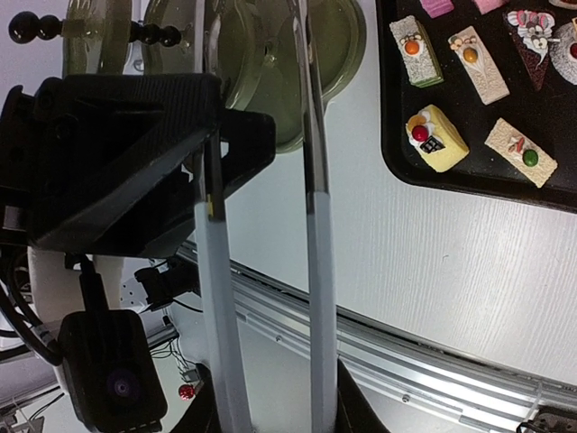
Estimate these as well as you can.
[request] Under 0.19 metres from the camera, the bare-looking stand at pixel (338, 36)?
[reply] no
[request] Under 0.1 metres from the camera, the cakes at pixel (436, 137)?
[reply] no
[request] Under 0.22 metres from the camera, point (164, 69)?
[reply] no
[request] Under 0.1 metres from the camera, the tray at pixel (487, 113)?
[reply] no
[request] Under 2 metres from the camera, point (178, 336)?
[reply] yes
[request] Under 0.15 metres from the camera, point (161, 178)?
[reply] yes
